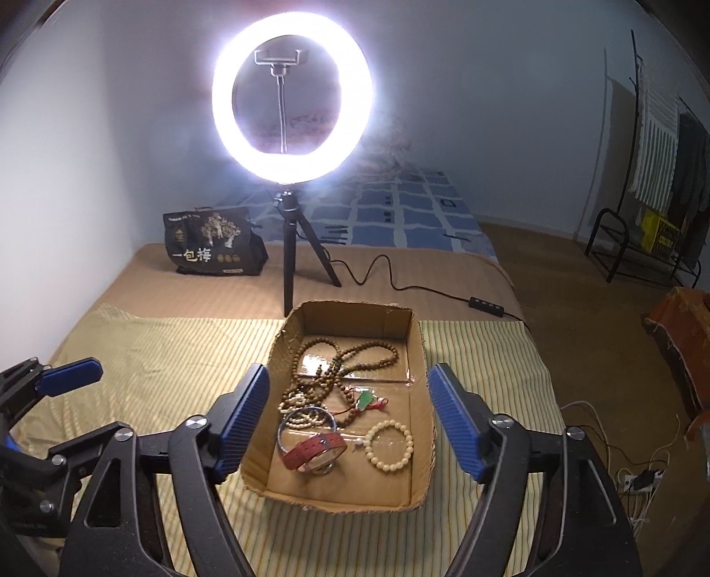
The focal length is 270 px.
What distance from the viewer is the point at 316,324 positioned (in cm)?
39.6

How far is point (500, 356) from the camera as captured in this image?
36.1 cm

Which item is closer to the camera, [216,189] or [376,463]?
[376,463]

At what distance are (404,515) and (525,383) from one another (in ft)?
0.810

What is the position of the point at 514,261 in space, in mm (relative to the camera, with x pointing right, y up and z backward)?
(867, 177, -1247)

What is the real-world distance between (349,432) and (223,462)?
25.0cm

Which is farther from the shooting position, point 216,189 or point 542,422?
point 216,189

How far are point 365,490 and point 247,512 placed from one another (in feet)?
0.424

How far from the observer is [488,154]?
1.329m

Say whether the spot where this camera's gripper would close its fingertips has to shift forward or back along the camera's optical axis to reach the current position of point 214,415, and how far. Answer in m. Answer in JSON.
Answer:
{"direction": "back", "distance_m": 0.051}

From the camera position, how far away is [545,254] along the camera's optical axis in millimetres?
1316

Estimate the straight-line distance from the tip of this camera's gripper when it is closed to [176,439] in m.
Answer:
0.086

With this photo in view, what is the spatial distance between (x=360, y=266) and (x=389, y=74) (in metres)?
1.293

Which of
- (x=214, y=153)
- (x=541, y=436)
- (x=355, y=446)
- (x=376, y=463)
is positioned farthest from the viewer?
(x=214, y=153)

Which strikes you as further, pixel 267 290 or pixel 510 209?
pixel 510 209

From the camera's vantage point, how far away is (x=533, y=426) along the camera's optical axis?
0.270 metres

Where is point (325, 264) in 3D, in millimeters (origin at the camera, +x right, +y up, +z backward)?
(-43, 55, -492)

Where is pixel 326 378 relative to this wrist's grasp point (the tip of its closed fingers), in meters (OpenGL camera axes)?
(-0.030, -0.069, -0.204)

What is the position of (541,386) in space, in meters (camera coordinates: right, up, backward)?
(0.283, -0.134, -0.314)

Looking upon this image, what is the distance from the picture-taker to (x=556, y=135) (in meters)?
1.112

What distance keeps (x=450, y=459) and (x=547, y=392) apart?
0.190 metres

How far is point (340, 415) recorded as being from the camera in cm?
30.5

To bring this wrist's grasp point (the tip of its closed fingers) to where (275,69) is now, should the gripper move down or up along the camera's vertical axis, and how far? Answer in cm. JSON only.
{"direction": "up", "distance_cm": 32.6}

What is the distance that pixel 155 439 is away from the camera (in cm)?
6.3

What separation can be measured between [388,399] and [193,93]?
111.0 cm

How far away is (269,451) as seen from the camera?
0.253 metres

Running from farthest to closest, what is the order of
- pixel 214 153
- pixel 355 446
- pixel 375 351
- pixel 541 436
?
pixel 214 153 → pixel 375 351 → pixel 355 446 → pixel 541 436
